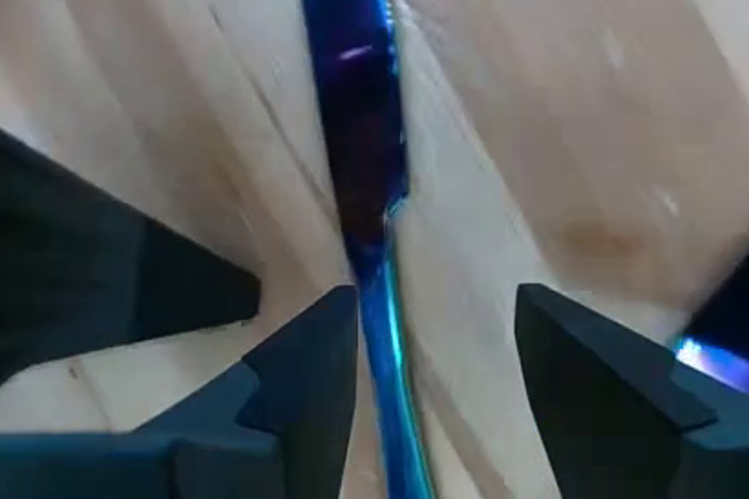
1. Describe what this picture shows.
A shiny blue and purple table knife lies on a wood-look surface, with dark gripper fingers around it.
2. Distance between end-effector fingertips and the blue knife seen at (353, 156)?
0.041 m.
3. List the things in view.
A shiny blue knife, dark gripper fingers, a wood-look surface and part of a shiny bluish-purple item at the right edge.
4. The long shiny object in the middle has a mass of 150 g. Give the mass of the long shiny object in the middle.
Its mass is 150 g.
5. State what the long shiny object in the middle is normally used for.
Cutting or spreading food
